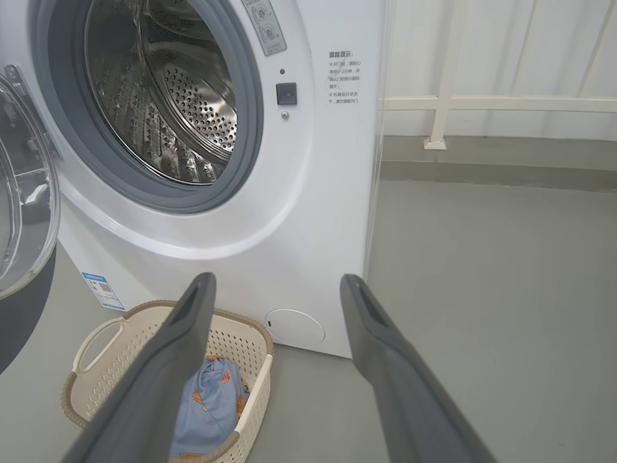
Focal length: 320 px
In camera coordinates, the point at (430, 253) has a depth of 0.838m.
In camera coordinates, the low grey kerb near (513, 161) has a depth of 1.100m.
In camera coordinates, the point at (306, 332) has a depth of 0.543m.
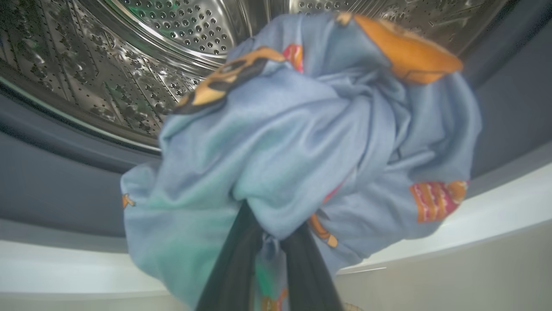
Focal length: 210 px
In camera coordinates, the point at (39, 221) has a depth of 0.106m.
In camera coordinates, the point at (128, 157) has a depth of 0.163m.
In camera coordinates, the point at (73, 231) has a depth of 0.115m.
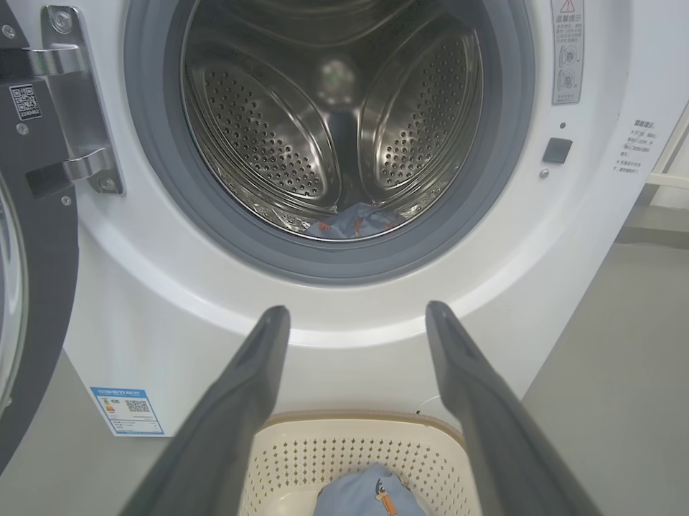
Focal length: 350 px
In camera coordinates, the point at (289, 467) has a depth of 0.448m.
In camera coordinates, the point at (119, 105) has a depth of 0.288m.
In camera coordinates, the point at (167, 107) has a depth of 0.295m.
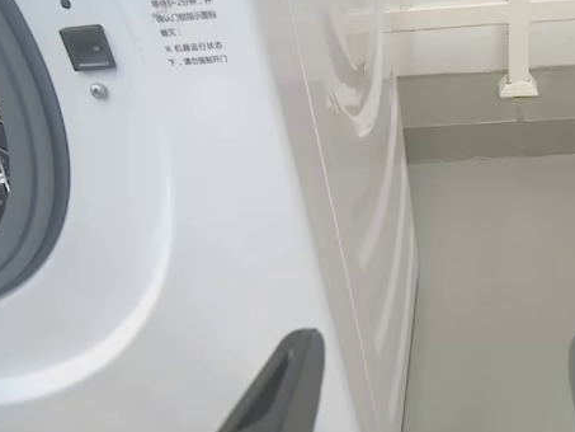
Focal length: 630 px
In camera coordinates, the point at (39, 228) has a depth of 0.424m.
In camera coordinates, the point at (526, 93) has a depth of 1.172m.
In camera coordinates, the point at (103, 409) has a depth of 0.481m.
